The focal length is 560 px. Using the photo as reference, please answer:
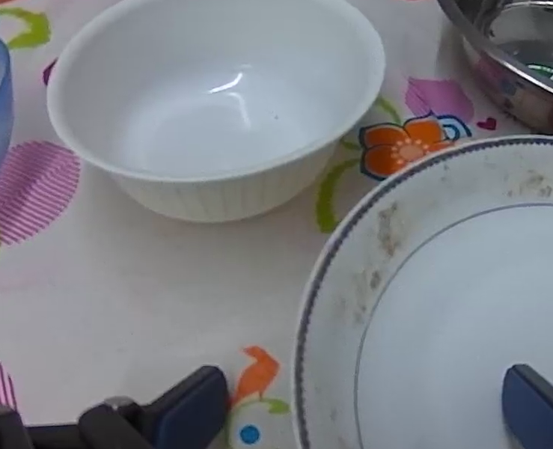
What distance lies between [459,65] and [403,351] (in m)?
0.149

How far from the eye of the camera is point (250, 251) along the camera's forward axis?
0.605 ft

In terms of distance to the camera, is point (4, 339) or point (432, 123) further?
point (432, 123)

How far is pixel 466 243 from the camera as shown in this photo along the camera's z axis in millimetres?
171

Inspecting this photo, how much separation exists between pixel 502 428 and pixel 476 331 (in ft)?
0.105

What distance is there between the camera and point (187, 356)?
0.163 metres

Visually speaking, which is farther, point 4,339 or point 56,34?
point 56,34

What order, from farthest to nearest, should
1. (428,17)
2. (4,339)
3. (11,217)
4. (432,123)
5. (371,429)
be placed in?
(428,17) > (432,123) > (11,217) > (4,339) > (371,429)

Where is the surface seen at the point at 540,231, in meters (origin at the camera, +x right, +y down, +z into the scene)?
(0.088, 0.002, 0.173)

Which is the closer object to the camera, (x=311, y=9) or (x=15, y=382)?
(x=15, y=382)

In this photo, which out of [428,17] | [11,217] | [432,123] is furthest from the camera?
[428,17]

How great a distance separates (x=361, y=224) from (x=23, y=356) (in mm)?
115

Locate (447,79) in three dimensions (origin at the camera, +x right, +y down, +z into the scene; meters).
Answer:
(0.075, -0.066, 0.236)

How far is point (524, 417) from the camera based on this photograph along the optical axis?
121 millimetres

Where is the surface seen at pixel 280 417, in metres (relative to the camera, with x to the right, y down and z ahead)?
(0.000, 0.054, 0.150)

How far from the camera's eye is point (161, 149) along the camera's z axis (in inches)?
8.36

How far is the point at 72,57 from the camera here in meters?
0.180

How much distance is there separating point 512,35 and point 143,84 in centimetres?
16.5

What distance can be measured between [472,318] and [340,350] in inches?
1.94

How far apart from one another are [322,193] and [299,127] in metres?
0.031

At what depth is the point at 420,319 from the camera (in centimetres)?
16.1

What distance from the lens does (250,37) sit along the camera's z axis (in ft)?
0.704

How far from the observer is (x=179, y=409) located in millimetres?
118
